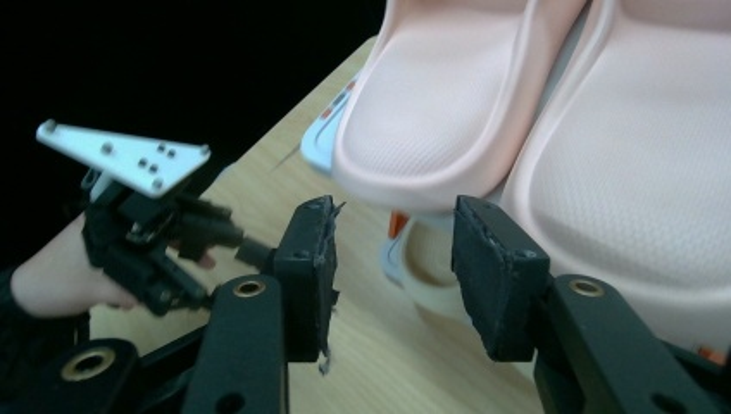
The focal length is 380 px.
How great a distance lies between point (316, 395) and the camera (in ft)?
1.03

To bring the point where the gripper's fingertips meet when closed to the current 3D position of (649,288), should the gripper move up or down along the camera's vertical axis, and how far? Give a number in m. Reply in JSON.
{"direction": "down", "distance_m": 0.021}

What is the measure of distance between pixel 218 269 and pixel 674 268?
1.359ft

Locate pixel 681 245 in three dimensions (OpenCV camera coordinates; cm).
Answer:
(10.6, 1.3, 12.5)

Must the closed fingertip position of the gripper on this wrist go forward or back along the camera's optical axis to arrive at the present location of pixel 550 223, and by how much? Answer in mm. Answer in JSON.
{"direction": "forward", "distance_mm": 35}

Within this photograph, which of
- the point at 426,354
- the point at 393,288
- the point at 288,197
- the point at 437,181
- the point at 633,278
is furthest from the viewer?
the point at 288,197

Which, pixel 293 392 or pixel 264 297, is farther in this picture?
pixel 293 392

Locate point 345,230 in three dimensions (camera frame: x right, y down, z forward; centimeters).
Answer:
(-2.0, 2.5, 40.2)

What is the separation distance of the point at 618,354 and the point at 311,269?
5.2 centimetres

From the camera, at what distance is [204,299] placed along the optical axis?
260 millimetres

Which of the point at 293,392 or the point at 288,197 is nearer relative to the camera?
the point at 293,392

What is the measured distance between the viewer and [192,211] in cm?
30.0

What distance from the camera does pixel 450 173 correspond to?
16.8cm

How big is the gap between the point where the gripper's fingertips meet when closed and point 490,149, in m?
0.08

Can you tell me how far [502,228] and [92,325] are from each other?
0.54 metres

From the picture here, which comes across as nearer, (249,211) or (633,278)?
(633,278)

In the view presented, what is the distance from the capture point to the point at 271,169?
1.642ft

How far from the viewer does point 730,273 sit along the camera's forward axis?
11.8cm

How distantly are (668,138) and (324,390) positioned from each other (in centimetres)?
29.1

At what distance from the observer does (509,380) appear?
27.3 centimetres

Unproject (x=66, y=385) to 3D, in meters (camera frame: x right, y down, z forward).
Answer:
(-0.041, 0.025, 0.051)

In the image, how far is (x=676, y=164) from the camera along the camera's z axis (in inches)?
5.53

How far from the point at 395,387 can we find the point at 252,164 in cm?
35.2

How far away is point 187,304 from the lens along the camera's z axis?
0.26 meters

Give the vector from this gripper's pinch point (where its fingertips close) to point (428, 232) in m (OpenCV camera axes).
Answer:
(0.043, 0.014, 0.193)

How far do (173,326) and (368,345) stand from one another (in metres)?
0.23

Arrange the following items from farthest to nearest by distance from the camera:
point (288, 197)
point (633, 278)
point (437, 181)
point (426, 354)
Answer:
point (288, 197) > point (426, 354) > point (437, 181) > point (633, 278)
